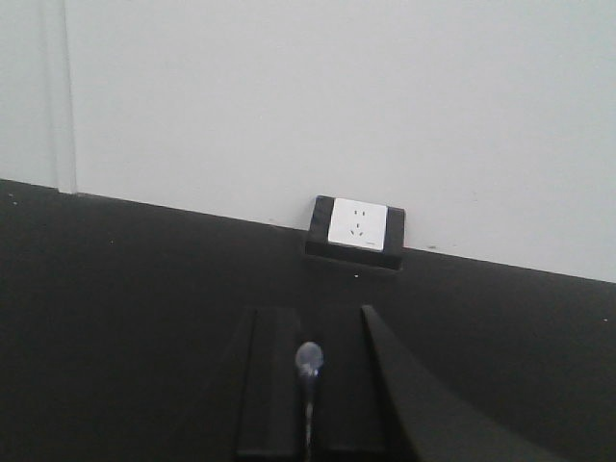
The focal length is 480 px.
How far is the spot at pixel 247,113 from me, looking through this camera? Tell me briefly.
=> The spot at pixel 247,113 sits about 75.0 centimeters away.
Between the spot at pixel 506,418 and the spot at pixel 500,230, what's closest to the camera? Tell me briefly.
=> The spot at pixel 506,418 is in front.
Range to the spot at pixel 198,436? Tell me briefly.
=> It's 7.3 centimeters away.
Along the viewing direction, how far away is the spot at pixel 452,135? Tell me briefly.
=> 72.4 centimeters, roughly.
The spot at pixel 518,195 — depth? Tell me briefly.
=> Around 74.6 centimeters.
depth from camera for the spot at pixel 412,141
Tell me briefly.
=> The depth is 73.6 centimeters.
